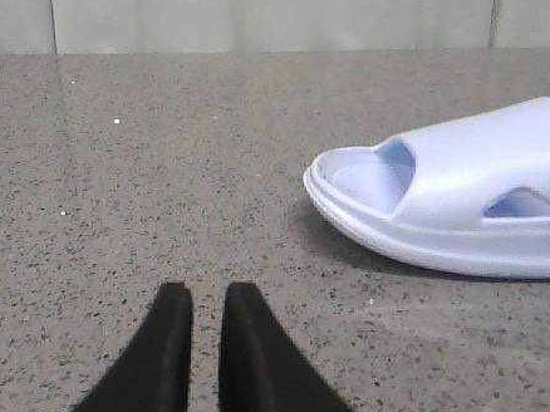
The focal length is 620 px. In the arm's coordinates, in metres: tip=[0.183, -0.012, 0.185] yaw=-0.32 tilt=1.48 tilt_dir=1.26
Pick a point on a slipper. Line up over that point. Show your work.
Slipper: pixel (497, 194)
Going straight down, the gripper lands: below the picture
Gap right in the picture: about 0.124 m
Gap up in the picture: about 0.139 m
Picture right, in the arm's axes = (cos(yaw), sin(yaw)) = (cos(-0.32), sin(-0.32)) = (0.949, -0.315)
Picture up, in the arm's axes = (-sin(yaw), cos(yaw)) = (0.315, 0.949)
Move = gap right * picture right + gap up * picture up = 0.124 * (0.949, -0.315) + 0.139 * (0.315, 0.949) = (0.161, 0.093) m
New position = tip + move = (0.183, -0.012) + (0.161, 0.093) = (0.344, 0.081) m
Length of the move = sqrt(0.161^2 + 0.093^2) = 0.186 m
Lined up before moving (within 0.02 m)? 0.186 >= 0.02, so no
